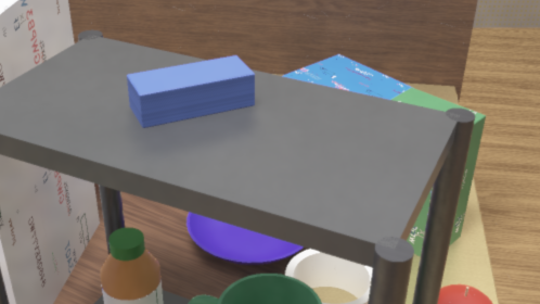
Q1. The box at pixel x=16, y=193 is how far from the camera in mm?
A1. 629 mm.

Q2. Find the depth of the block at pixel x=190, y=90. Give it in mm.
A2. 472 mm.

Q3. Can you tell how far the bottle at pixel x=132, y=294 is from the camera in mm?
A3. 612 mm.

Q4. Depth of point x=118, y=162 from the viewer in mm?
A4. 437 mm.

